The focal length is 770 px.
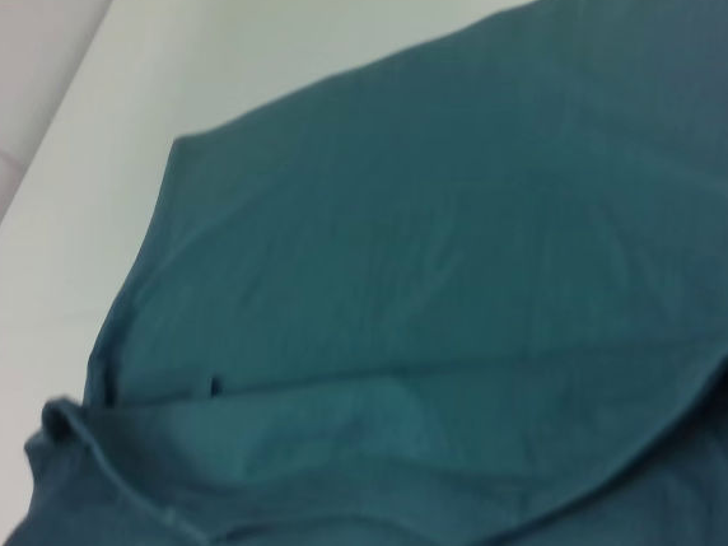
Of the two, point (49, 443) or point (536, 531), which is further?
point (49, 443)

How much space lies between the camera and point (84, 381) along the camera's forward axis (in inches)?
23.06

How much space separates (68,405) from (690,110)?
0.431 m

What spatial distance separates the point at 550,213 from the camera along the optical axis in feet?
1.306

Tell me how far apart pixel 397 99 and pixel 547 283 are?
20.7 centimetres

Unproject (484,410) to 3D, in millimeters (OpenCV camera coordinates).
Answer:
(56, 64, 360)

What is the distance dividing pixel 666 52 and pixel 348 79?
24.3 cm

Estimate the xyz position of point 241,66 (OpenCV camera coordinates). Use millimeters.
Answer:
(-112, -188, 703)

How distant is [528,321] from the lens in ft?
1.219

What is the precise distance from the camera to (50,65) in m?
0.931

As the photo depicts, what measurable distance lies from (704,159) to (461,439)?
0.171 metres

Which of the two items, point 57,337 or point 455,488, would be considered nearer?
point 455,488

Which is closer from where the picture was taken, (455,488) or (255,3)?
(455,488)

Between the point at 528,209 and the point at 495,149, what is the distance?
2.16 inches

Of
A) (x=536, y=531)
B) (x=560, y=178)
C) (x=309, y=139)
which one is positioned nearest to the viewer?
(x=536, y=531)

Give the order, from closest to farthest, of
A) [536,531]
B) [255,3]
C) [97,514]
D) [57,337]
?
[536,531] < [97,514] < [57,337] < [255,3]

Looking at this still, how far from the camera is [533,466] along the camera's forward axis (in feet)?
1.086

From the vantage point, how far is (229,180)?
60.7 centimetres

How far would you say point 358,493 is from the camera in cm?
37.8

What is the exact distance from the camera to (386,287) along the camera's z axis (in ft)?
1.447

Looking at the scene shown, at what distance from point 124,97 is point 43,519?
0.484 meters

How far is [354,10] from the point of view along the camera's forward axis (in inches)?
24.79

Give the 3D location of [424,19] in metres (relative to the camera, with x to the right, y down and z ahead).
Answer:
(0.044, -0.184, 0.562)
